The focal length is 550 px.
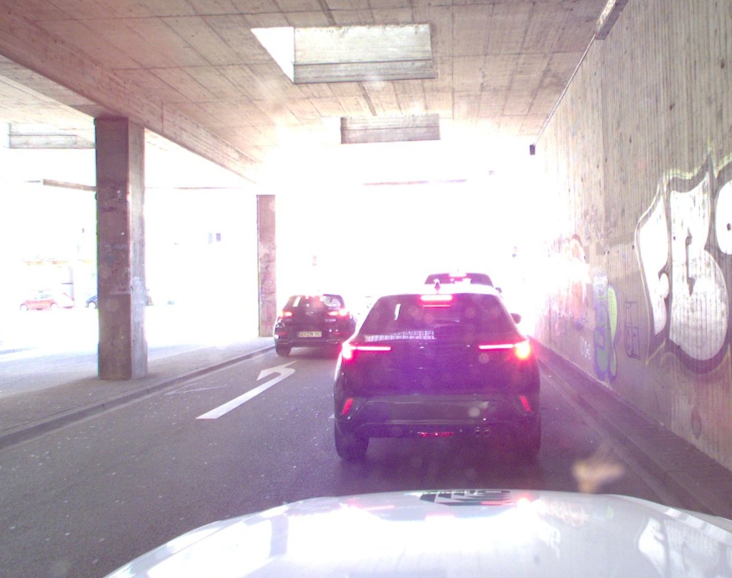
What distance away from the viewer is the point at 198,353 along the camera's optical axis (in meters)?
12.7

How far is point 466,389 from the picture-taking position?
4.32m

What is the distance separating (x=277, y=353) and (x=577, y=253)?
7142 mm

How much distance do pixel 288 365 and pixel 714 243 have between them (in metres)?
8.38

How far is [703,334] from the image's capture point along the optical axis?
4108 millimetres

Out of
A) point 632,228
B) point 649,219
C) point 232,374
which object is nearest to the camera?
point 649,219

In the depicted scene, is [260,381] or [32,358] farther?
[32,358]

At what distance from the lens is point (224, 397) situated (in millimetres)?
7945

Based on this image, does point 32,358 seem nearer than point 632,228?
No

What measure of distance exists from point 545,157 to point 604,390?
20.8ft

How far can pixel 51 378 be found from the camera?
34.6 feet

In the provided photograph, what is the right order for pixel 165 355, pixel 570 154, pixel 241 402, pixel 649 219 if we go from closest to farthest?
1. pixel 649 219
2. pixel 241 402
3. pixel 570 154
4. pixel 165 355

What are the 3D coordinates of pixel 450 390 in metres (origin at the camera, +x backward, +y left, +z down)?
(-4.34, -0.70, 0.80)

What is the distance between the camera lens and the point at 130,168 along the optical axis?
30.5 feet

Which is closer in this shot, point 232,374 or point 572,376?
point 572,376

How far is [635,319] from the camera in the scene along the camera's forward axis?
5.86 metres

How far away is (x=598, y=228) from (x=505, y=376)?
13.0 feet

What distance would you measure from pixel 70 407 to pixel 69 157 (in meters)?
9.66

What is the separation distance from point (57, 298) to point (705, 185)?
53.1m

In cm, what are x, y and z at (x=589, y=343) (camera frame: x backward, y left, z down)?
(-795, -344, 83)

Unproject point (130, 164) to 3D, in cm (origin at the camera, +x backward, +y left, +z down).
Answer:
(-934, 357, -193)

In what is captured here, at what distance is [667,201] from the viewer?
4791 millimetres

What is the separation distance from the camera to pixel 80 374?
430 inches
